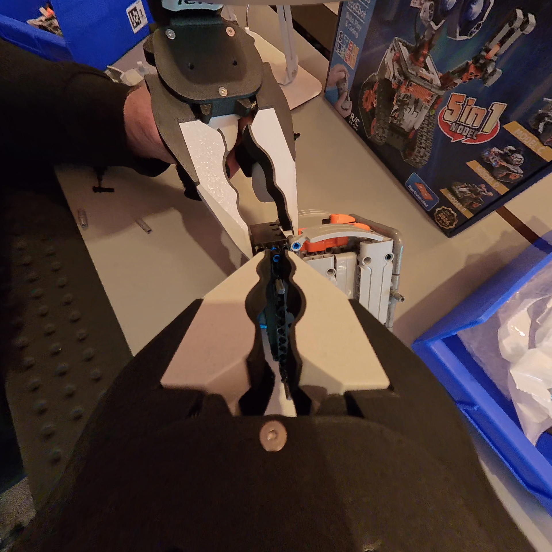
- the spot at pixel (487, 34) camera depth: 19.5 cm.
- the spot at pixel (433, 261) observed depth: 30.0 cm.
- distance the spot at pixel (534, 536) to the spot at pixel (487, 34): 43.6 cm.
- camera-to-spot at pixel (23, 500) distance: 82.6 cm.
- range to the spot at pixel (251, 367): 7.0 cm.
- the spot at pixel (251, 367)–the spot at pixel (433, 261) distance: 31.6 cm.
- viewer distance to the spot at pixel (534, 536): 20.5 cm.
